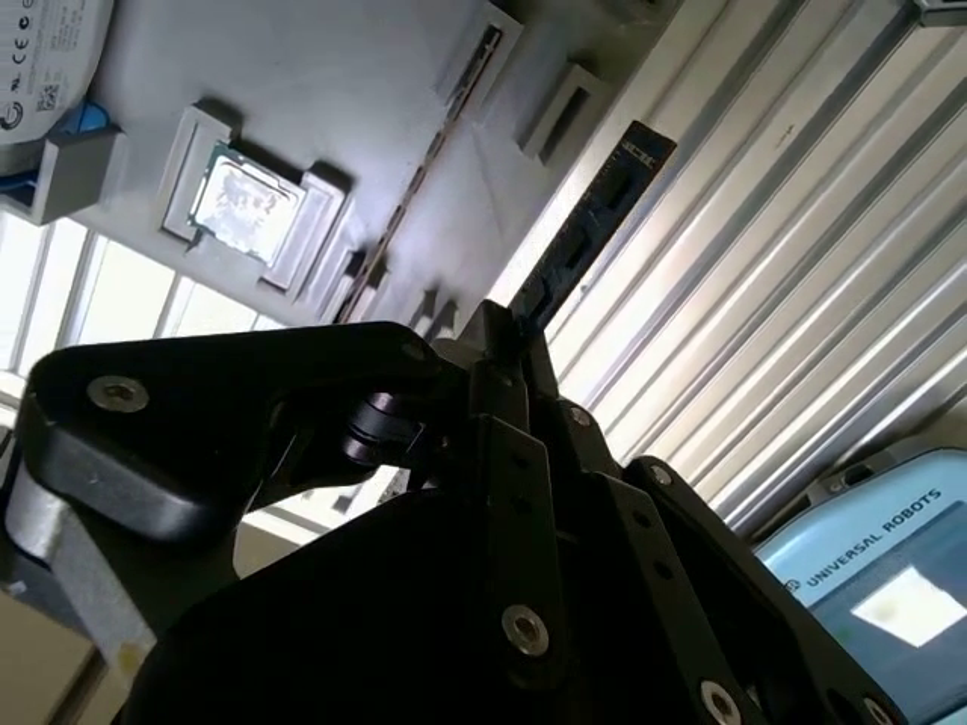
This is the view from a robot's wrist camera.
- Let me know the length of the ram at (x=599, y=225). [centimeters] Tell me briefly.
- around 5.4 cm
